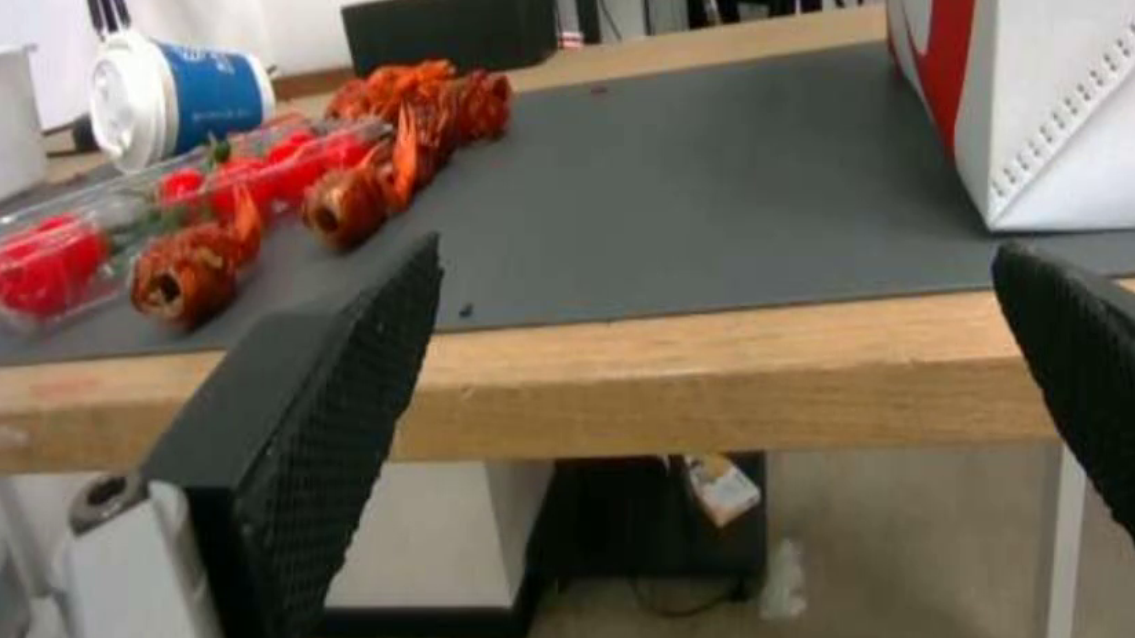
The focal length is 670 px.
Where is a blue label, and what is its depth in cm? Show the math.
Pixel: (218, 97)
Endpoints: (176, 96), (256, 83)
Apparent size = √((256 - 176)² + (96 - 83)²) = 81 px
True size ≈ 7.3 cm
Depth = focal length × true size / apparent size = 670 × 7.3 / 81 = 60.4 cm
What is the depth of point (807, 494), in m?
1.354
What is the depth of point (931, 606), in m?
1.107
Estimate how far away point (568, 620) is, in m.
1.185
